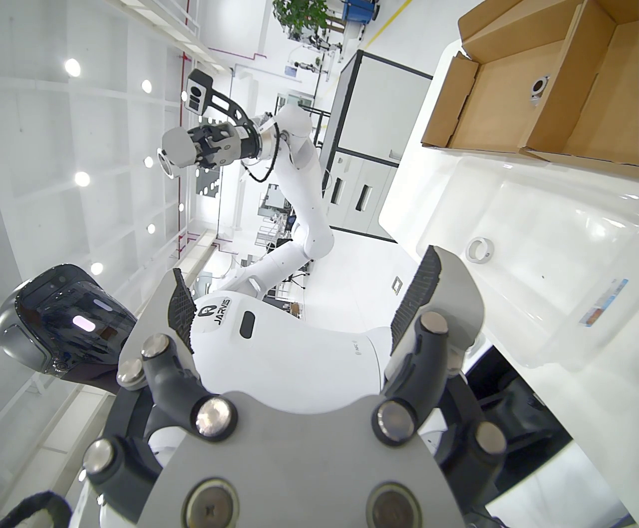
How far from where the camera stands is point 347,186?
3.553 ft

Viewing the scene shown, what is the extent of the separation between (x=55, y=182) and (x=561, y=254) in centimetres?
479.2

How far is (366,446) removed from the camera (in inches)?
2.04

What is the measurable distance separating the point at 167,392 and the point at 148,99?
5.923 metres

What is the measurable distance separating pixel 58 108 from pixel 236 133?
4321mm

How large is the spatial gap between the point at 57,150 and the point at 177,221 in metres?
3.217

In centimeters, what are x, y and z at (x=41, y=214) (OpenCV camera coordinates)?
(-349.3, -57.1, 300.2)

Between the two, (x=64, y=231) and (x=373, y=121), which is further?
(x=64, y=231)

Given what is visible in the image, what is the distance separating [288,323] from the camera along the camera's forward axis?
48.4 cm

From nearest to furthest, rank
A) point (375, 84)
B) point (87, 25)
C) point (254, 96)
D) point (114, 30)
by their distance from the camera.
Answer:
point (375, 84) → point (87, 25) → point (114, 30) → point (254, 96)

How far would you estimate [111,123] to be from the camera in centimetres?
374.0

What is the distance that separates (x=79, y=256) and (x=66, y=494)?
343.7cm

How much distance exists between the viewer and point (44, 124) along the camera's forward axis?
2.757 metres

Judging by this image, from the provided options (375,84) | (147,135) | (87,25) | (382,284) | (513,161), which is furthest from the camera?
(147,135)

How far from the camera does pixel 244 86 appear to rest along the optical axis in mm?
5321

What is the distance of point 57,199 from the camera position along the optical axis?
10.395 feet

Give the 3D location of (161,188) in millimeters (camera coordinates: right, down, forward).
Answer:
(-3236, -1538, 5334)

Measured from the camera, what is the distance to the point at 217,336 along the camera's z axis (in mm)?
393

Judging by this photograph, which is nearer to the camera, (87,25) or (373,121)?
(373,121)

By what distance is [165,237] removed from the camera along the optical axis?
5776 millimetres

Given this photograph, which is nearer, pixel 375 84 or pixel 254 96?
pixel 375 84

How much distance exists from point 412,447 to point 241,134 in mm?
466

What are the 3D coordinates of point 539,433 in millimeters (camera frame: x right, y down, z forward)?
(639, 478, 577)
